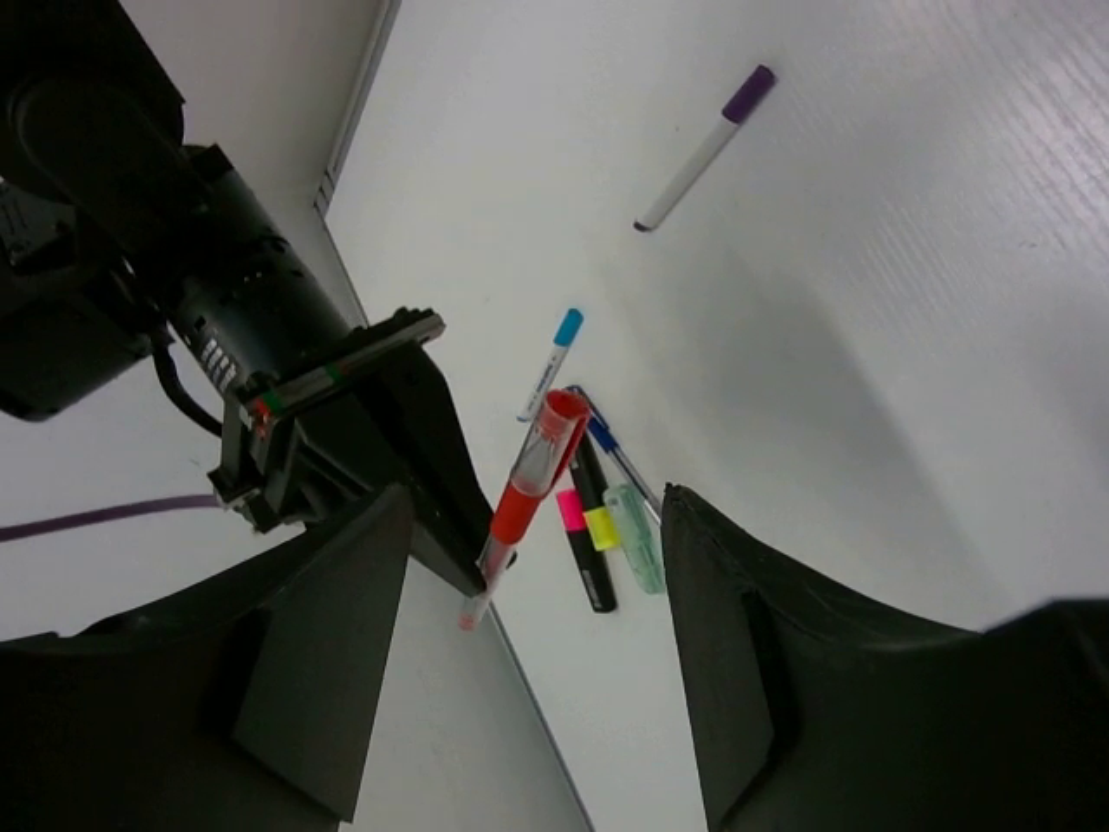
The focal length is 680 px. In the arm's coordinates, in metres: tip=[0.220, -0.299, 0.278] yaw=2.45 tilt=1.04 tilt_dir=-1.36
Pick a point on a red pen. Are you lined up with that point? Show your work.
Red pen: at (557, 432)
Going straight down, the gripper lands at: (1017, 344)
Error right in the image ~ -0.004 m
Error up in the image ~ 0.012 m (measured in the arm's xy plane; from this camera angle, the point appears below the landing spot)
Image right, in the arm's axes = (cos(yaw), sin(yaw)) = (cos(2.45), sin(2.45)) = (-0.770, 0.638)
Image up, in the arm's axes = (-sin(yaw), cos(yaw)) = (-0.638, -0.770)
Move = error right * image right + error up * image up = -0.004 * (-0.770, 0.638) + 0.012 * (-0.638, -0.770) = (-0.005, -0.012) m
Goal = tip + move = (0.220, -0.299) + (-0.005, -0.012) = (0.215, -0.311) m
Distance to move = sqrt((-0.005)**2 + (-0.012)**2) = 0.013 m
Lined up (within 0.02 m)? 0.013 < 0.02, so yes
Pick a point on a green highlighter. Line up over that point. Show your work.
Green highlighter: at (621, 498)
Going straight down, the gripper lands at: (1017, 344)
Error right in the image ~ -0.232 m
Error up in the image ~ -0.152 m
Image right, in the arm's axes = (cos(yaw), sin(yaw)) = (cos(2.45), sin(2.45)) = (-0.770, 0.638)
Image up, in the arm's axes = (-sin(yaw), cos(yaw)) = (-0.638, -0.770)
Move = error right * image right + error up * image up = -0.232 * (-0.770, 0.638) + (-0.152) * (-0.638, -0.770) = (0.276, -0.031) m
Goal = tip + move = (0.220, -0.299) + (0.276, -0.031) = (0.496, -0.330) m
Distance to move = sqrt(0.276**2 + (-0.031)**2) = 0.278 m
Already lined up (within 0.02 m)? 0.278 >= 0.02, so no
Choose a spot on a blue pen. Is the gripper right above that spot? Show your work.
Blue pen: at (607, 432)
Going straight down, the gripper lands at: (1017, 344)
Error right in the image ~ -0.257 m
Error up in the image ~ -0.108 m
Image right, in the arm's axes = (cos(yaw), sin(yaw)) = (cos(2.45), sin(2.45)) = (-0.770, 0.638)
Image up, in the arm's axes = (-sin(yaw), cos(yaw)) = (-0.638, -0.770)
Move = error right * image right + error up * image up = -0.257 * (-0.770, 0.638) + (-0.108) * (-0.638, -0.770) = (0.267, -0.081) m
Goal = tip + move = (0.220, -0.299) + (0.267, -0.081) = (0.487, -0.380) m
Distance to move = sqrt(0.267**2 + (-0.081)**2) = 0.279 m
Lined up (within 0.02 m)? 0.279 >= 0.02, so no
